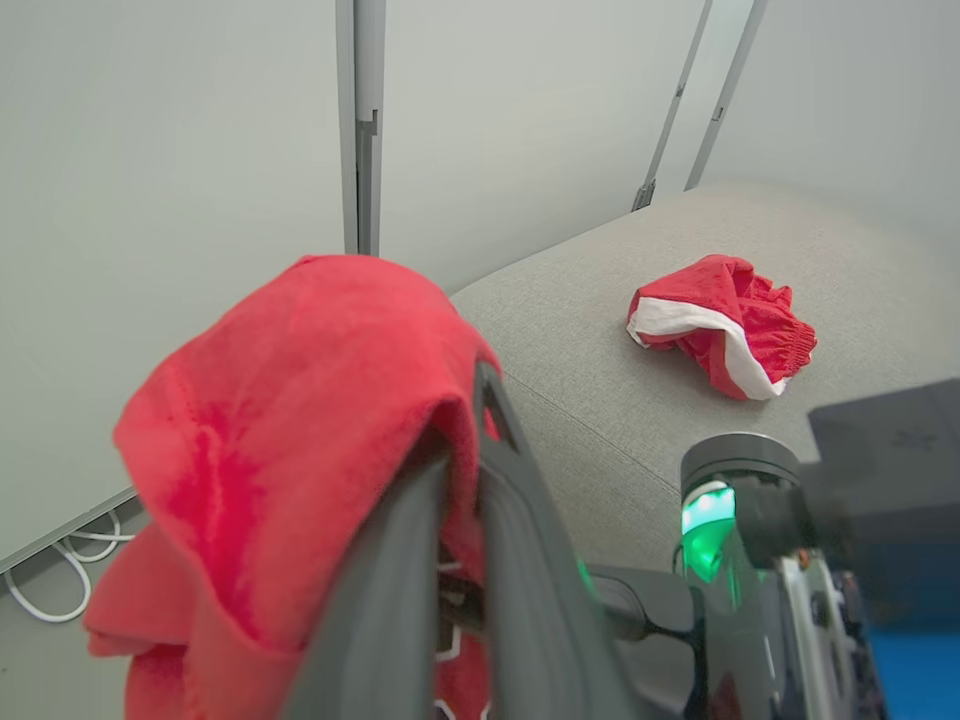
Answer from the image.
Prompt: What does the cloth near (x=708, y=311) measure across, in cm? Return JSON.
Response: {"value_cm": 16.3}

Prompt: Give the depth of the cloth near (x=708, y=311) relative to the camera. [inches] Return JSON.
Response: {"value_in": 16.5}

